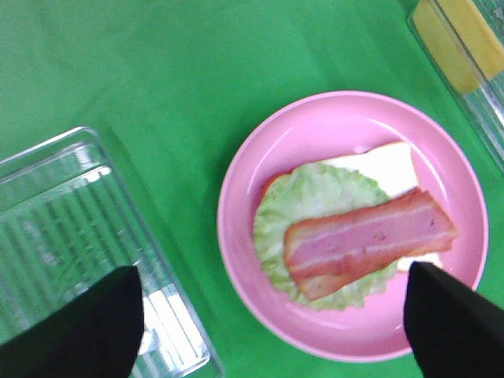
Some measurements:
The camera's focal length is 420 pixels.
How far ahead along the tool axis is the round pink plate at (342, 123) from the TCP? I need it in centimetres. A rough figure will do. Tell me briefly.
Roughly 24 cm ahead of the tips.
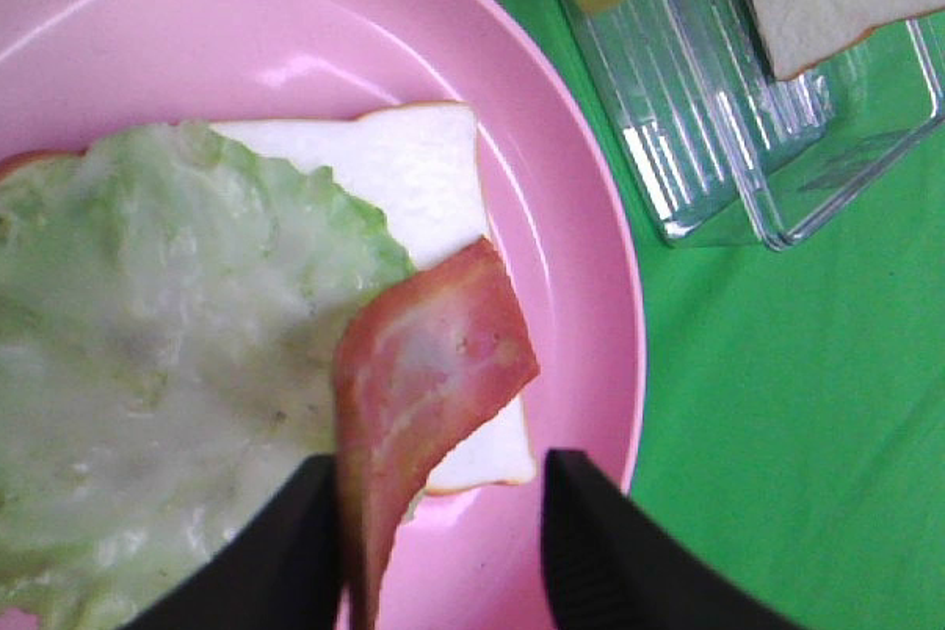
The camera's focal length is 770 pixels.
How far ahead along the tool axis is the bread slice at (814, 8) from the TCP? I need it in centimetres. A rough figure will do. Tell me briefly.
Roughly 22 cm ahead of the tips.
